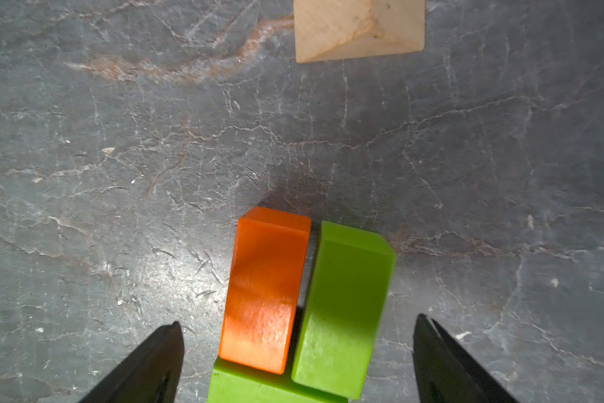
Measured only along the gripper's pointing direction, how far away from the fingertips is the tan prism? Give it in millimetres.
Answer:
55
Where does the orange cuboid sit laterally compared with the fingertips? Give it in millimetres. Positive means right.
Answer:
-15
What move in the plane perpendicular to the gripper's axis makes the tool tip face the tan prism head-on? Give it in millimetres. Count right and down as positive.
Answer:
(21, -100)
